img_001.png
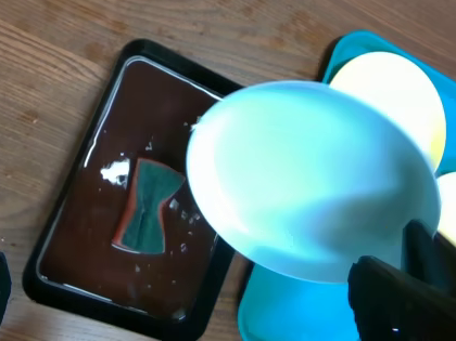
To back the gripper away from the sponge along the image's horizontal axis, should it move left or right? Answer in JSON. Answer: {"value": "right"}
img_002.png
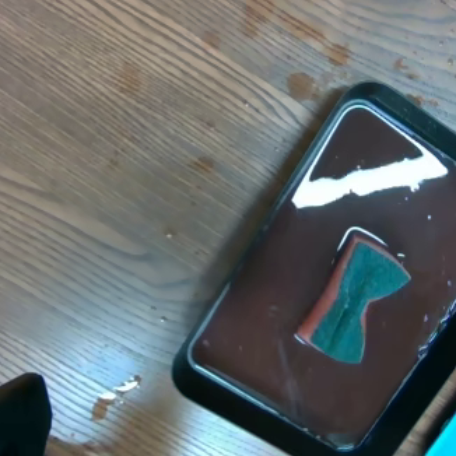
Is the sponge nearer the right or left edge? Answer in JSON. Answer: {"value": "right"}
